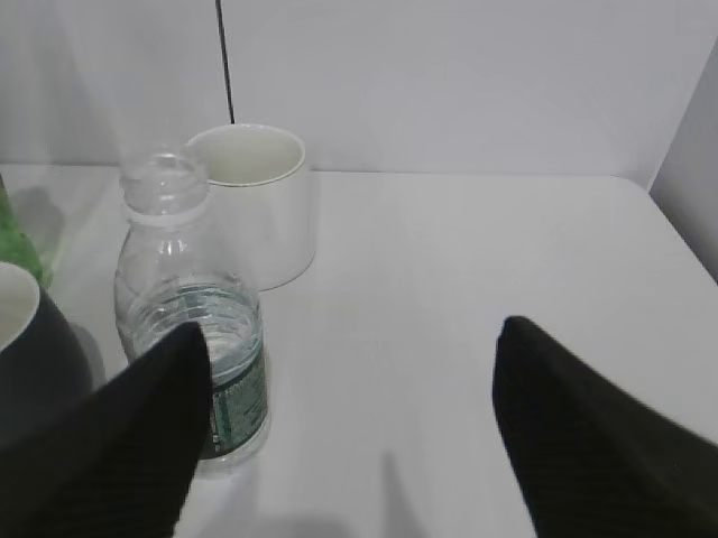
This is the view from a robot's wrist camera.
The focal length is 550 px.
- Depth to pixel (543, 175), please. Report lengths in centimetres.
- around 51.0 cm
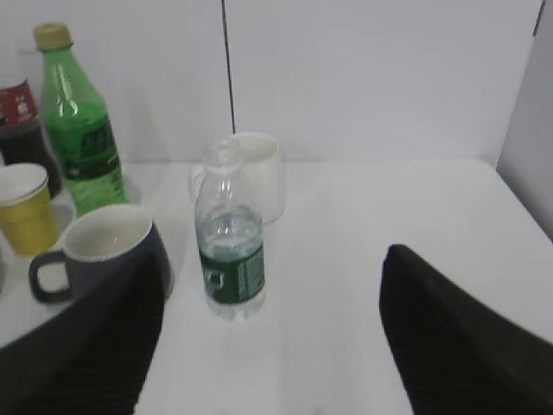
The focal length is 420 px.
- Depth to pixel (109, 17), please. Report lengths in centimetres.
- around 54.5 cm
